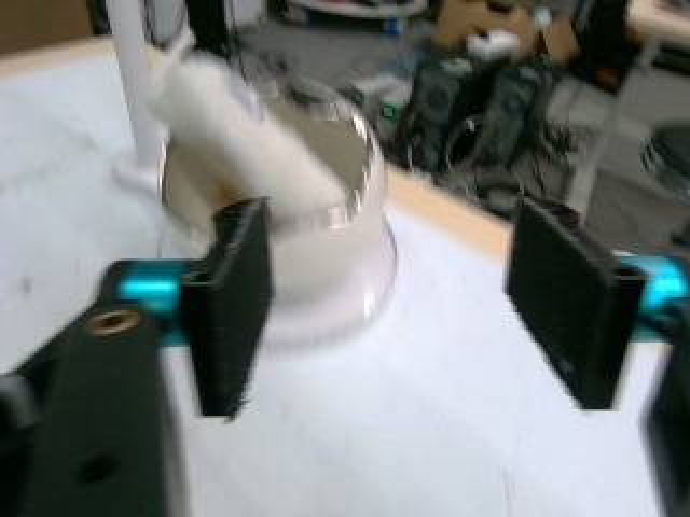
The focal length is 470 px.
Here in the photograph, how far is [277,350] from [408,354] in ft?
0.267

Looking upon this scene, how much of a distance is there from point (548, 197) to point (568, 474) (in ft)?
5.126

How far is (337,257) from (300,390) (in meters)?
0.079

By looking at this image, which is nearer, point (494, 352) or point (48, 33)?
point (494, 352)

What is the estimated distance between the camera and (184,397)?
25.5cm

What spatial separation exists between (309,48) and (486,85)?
4.008 feet

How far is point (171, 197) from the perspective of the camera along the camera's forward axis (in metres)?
0.270

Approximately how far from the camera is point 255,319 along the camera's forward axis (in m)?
0.096

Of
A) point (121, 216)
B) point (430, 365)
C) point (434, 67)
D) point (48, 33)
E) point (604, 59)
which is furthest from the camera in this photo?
point (604, 59)

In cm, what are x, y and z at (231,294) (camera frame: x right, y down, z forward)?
(-2.0, 0.6, 8.4)

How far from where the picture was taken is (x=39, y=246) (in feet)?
1.062

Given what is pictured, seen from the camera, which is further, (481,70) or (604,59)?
(604,59)

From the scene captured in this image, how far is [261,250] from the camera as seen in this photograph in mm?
104

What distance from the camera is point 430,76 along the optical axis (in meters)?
1.490

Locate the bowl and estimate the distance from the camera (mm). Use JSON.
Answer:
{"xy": [328, 268], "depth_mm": 271}

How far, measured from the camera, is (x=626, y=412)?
278 mm

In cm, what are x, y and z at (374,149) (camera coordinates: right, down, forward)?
(1.6, -6.0, 25.7)

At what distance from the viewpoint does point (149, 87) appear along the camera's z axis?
0.340 metres
